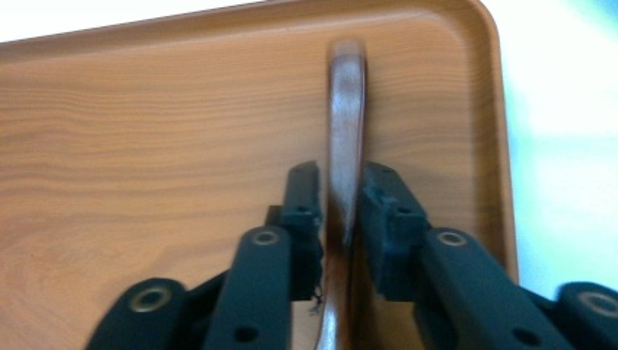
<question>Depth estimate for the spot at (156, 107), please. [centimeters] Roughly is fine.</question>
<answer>Maybe 17 cm.</answer>
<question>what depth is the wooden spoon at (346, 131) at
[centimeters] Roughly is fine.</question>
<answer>Looks like 11 cm.</answer>
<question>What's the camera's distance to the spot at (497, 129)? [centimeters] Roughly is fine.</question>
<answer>Close to 11 cm.</answer>
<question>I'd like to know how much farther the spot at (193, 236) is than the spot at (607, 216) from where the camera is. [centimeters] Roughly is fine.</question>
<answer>The spot at (193, 236) is farther by 4 cm.</answer>
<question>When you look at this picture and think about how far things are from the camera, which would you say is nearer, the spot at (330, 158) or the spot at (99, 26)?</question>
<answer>The spot at (330, 158) is in front.</answer>
